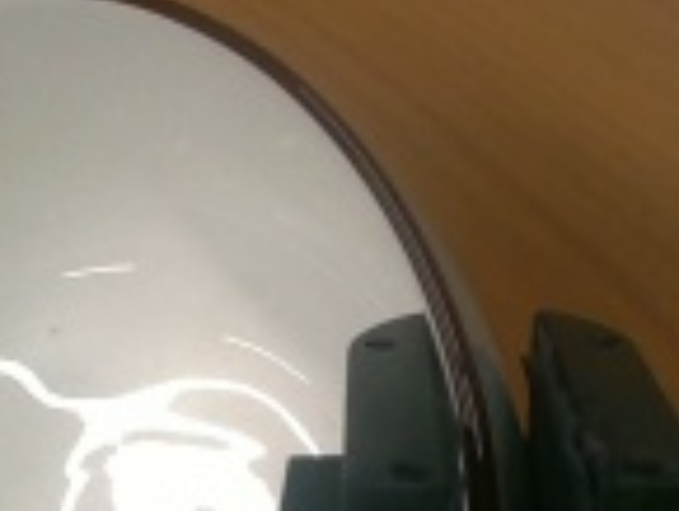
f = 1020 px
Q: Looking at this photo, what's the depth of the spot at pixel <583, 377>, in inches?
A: Approx. 3.5in
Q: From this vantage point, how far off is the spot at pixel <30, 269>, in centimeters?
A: Approx. 13.1cm
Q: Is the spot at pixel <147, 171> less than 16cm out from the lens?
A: Yes
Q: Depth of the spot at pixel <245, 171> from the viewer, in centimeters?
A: Approx. 11.1cm
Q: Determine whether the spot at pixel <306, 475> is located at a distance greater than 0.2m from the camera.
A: No
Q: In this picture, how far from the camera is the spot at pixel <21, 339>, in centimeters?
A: Approx. 14.0cm
